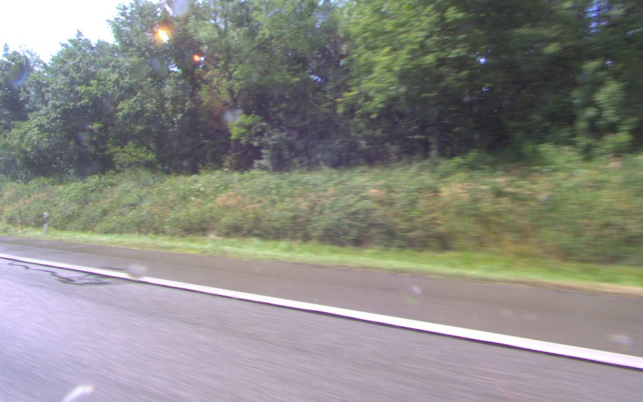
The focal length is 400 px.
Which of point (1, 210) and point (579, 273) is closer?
point (579, 273)

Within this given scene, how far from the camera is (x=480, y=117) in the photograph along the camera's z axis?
16.2 meters

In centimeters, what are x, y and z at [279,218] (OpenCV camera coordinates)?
(-148, 59, 1401)

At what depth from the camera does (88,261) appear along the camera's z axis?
9.90 metres

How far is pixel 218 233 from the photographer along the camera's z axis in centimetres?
1542

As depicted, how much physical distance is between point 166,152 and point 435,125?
19144 millimetres

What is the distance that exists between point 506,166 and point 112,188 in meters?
20.9

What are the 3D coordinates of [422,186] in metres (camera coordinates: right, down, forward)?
(3.16, -0.43, 12.23)

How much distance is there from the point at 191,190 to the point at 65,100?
17336mm

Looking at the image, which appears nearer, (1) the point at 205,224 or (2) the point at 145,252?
(2) the point at 145,252

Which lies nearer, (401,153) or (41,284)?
(41,284)

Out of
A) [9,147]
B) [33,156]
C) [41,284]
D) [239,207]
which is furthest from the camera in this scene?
[33,156]

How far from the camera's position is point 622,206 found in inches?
362

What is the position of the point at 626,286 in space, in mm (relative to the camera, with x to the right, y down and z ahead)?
(5755, 1549, 7360)

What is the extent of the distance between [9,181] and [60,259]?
104ft

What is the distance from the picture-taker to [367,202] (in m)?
12.6

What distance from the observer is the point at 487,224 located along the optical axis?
10.5m

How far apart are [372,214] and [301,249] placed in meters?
2.45

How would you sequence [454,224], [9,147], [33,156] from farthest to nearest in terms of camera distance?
[33,156], [9,147], [454,224]

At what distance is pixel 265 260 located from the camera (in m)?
10.2

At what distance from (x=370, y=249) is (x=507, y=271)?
3786 millimetres

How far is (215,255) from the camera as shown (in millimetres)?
11260

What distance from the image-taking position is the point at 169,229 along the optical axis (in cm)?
1671
